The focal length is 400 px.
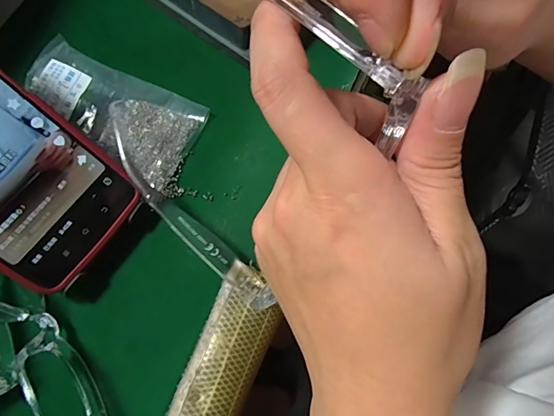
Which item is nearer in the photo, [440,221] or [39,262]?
[440,221]

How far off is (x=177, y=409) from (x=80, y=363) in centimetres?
6.1

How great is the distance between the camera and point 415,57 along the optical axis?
0.107 metres

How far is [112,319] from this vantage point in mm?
235

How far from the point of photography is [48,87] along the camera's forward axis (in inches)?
9.99

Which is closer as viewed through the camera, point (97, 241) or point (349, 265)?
point (349, 265)

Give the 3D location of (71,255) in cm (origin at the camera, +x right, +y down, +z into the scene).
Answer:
(-11.6, 2.7, 22.5)

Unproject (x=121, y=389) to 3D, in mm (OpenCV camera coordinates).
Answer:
(-86, 101, 222)

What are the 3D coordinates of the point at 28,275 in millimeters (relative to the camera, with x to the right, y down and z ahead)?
(-134, 36, 214)

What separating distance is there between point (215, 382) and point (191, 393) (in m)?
0.014

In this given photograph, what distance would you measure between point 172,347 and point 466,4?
0.214 metres

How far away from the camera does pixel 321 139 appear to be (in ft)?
0.363

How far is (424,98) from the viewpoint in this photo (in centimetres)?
10.9

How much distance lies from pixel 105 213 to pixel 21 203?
42 mm

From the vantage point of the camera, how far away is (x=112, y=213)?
0.774 ft

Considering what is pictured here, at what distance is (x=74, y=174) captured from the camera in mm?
224

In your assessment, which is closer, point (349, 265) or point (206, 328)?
point (349, 265)

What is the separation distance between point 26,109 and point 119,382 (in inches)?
6.16

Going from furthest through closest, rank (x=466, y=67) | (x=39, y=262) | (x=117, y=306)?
(x=117, y=306), (x=39, y=262), (x=466, y=67)

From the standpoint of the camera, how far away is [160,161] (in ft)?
0.881

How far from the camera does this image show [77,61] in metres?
0.276

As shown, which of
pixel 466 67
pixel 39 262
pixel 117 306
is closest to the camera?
pixel 466 67

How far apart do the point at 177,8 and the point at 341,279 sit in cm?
27.8
